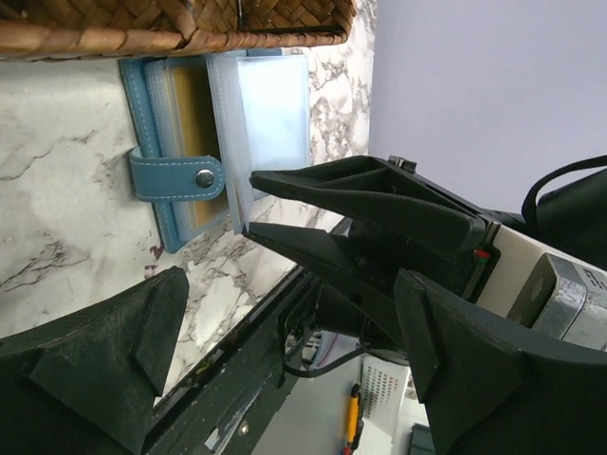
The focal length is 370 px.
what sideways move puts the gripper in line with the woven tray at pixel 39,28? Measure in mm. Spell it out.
Left by forty-one millimetres
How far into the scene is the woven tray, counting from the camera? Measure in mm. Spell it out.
Sixty-six millimetres
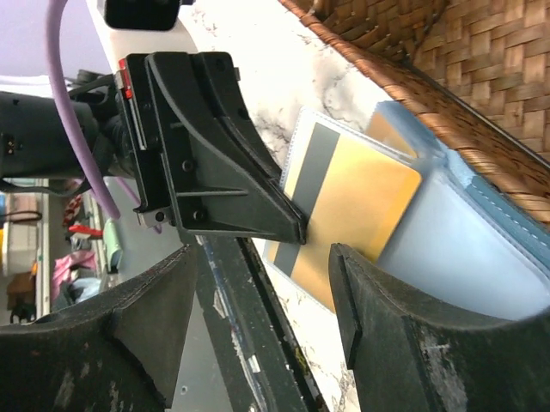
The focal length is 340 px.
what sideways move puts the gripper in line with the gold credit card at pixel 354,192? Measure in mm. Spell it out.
Right by thirty-seven millimetres
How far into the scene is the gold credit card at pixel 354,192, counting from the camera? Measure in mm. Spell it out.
One hundred thirty-seven millimetres
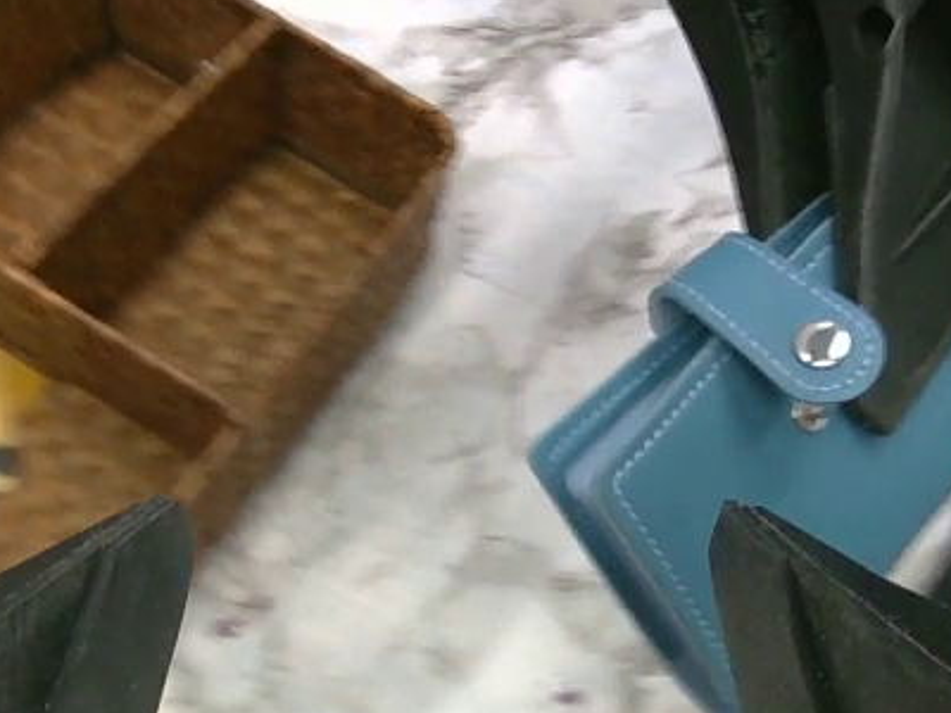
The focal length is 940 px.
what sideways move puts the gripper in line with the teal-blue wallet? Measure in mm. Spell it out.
Right by fifty-two millimetres
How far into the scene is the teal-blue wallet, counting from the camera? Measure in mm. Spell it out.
One hundred seventy-eight millimetres
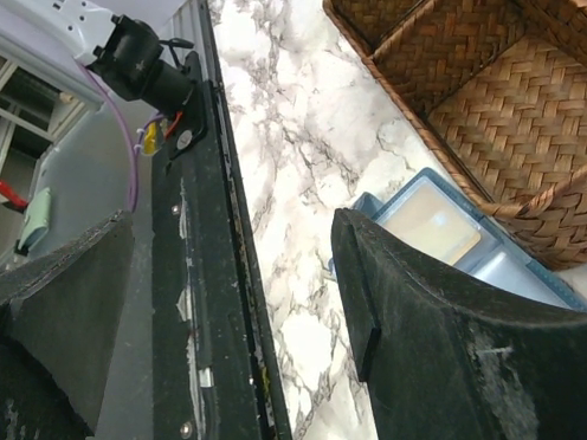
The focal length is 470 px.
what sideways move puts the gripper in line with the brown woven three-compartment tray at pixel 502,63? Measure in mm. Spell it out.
Right by one hundred eighty-three millimetres
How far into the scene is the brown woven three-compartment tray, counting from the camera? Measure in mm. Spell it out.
Three hundred twenty-four millimetres
